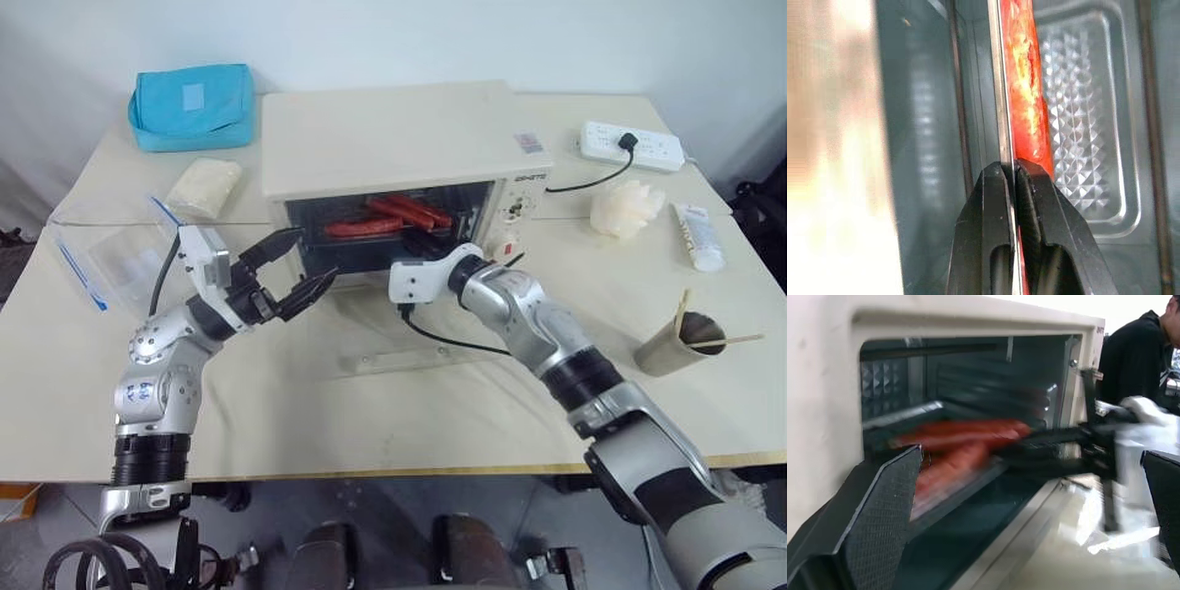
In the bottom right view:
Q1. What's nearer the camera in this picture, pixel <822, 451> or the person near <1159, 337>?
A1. It looks like pixel <822, 451> is nearer.

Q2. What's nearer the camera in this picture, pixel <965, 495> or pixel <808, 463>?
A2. It looks like pixel <808, 463> is nearer.

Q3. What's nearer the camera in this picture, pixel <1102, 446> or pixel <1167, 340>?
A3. It looks like pixel <1102, 446> is nearer.

